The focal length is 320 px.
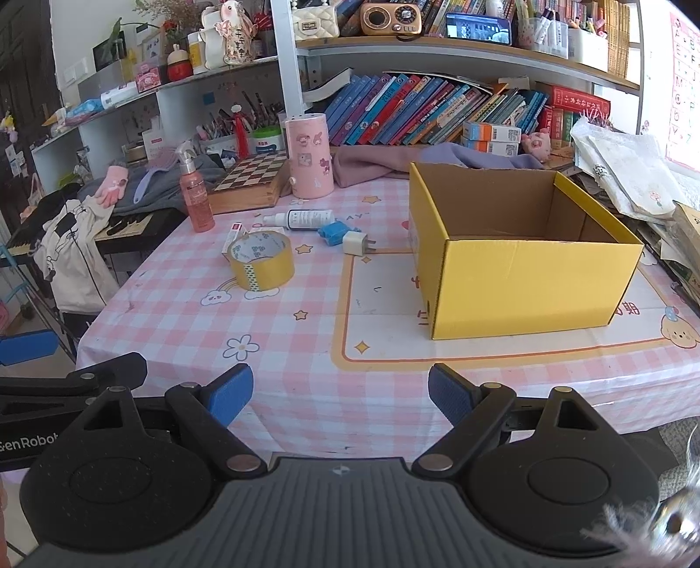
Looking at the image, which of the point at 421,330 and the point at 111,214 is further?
the point at 111,214

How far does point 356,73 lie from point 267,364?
2.851 ft

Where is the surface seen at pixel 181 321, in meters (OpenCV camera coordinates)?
(-0.197, 0.039, 0.378)

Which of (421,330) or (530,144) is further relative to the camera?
(530,144)

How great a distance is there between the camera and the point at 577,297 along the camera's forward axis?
0.903 feet

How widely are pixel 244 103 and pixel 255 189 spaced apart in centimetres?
55.4

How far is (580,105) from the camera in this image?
0.613 metres

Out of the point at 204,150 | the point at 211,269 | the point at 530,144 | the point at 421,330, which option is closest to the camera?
the point at 421,330

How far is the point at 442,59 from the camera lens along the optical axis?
70.8 centimetres

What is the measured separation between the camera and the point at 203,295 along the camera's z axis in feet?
1.369

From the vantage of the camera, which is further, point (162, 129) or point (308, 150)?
point (162, 129)

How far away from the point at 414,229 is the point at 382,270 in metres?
0.070

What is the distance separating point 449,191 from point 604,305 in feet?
0.864

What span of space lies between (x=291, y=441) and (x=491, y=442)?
14.87 inches

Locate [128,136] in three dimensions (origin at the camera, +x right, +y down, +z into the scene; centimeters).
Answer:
(-85.6, -63.2, 102.7)

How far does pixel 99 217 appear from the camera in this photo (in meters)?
0.653

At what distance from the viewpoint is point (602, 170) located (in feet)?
1.515

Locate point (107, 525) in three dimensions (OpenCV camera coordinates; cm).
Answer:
(-3.6, 3.7, 3.1)

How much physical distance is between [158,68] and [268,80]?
36.0 centimetres

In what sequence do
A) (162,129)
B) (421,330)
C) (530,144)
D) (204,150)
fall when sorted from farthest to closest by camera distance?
(204,150) > (162,129) > (530,144) > (421,330)

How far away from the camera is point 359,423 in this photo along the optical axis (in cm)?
33.0

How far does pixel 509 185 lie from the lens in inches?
16.36

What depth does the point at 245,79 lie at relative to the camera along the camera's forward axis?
34.83 inches
